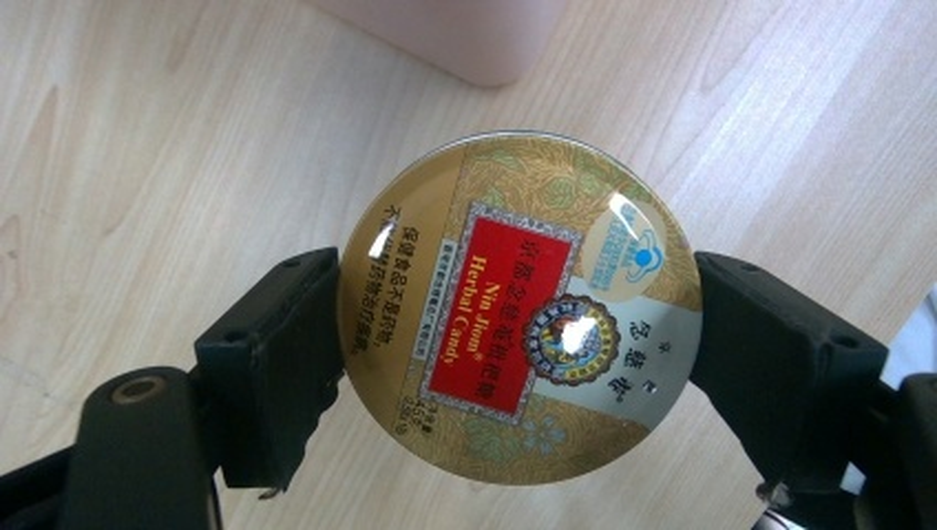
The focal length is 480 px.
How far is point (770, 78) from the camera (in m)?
0.20
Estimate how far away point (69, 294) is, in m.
0.26
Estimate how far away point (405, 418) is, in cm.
9.3
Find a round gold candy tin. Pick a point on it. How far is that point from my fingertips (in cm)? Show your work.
Where the fingertips would meet: at (509, 297), depth ≈ 11.4 cm
Round gold candy tin: at (522, 303), depth ≈ 8.7 cm
Forward = object depth − fingertip depth = 8.7 − 11.4 = -2.7 cm
Right of the fingertips ≈ 0.0 cm
Down from the fingertips ≈ -0.1 cm
Distance = √(forward² + right² + down²) = √((-2.7)² + 0.0² + (-0.1)²) = 2.7 cm
